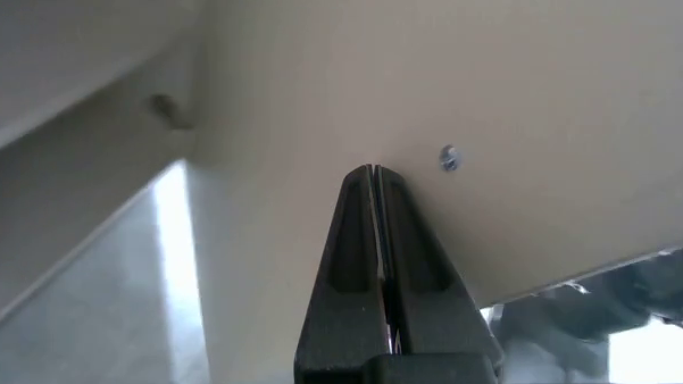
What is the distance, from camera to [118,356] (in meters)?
0.552

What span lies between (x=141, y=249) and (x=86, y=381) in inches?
8.08

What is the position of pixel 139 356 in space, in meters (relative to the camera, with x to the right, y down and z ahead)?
(-0.310, 0.252, 0.564)

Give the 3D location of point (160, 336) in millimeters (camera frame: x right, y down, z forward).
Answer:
(-291, 233, 593)

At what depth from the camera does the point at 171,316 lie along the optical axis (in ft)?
2.012

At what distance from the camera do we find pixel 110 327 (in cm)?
56.4

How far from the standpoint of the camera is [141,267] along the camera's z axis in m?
0.621

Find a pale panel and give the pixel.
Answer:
(497, 80)

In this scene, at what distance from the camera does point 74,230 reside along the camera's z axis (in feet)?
1.678

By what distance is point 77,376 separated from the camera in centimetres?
52.0

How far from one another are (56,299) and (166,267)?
155 mm

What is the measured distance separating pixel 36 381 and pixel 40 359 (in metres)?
0.027

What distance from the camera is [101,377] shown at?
0.531 meters

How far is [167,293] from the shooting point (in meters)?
0.626
